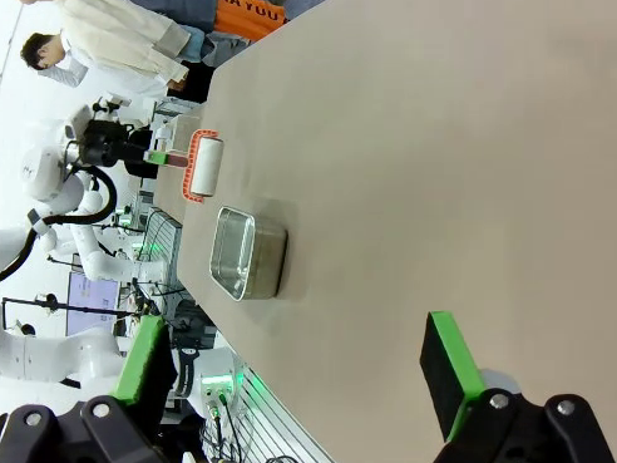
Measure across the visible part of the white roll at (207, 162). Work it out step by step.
Actual size ≈ 10.4 cm
Edge pixels: (201, 194), (212, 138)
Size in pixels = sqrt((212 - 201)^2 + (194 - 138)^2) = 57 px
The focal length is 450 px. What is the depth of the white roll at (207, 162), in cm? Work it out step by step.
Depth = focal length * actual size / size in pixels = 450 * 10.4 / 57 = 82.1 cm
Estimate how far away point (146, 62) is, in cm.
174.3
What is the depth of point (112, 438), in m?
0.082
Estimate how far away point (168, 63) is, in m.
1.766
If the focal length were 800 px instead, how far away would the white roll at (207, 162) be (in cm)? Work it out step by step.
Depth = focal length * actual size / size in pixels = 800 * 10.4 / 57 = 146.0 cm
